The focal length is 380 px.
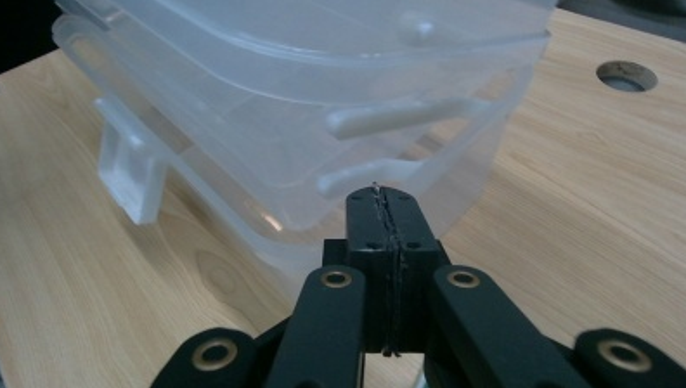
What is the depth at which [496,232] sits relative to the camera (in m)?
0.259

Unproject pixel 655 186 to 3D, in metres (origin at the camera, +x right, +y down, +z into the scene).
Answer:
(0.227, -0.006, 0.270)

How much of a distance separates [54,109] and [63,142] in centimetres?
6.6

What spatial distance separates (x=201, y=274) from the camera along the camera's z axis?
260mm

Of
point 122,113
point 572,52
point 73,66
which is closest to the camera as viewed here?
point 122,113

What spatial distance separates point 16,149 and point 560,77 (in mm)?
532

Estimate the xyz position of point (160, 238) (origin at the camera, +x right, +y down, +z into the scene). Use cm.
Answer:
(-13.7, 3.3, 28.2)

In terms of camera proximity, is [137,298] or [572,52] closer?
[137,298]

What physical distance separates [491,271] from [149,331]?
0.221m

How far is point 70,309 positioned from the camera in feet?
0.828

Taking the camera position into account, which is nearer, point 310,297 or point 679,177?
point 310,297

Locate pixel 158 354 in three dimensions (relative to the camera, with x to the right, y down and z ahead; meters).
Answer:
(-0.112, 0.097, 0.228)

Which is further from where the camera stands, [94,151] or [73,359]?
[94,151]

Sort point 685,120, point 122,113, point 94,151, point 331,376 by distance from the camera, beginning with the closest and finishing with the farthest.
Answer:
1. point 331,376
2. point 122,113
3. point 685,120
4. point 94,151

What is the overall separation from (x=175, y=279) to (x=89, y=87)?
29.9 centimetres

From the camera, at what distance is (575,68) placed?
1.190 feet

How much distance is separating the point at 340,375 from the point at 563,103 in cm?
36.2

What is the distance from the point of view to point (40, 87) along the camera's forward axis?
43.6 centimetres

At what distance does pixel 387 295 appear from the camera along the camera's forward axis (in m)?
0.083

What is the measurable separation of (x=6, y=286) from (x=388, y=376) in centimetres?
27.4

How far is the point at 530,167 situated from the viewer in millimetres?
292

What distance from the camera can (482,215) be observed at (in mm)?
269

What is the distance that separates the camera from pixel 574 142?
0.303m
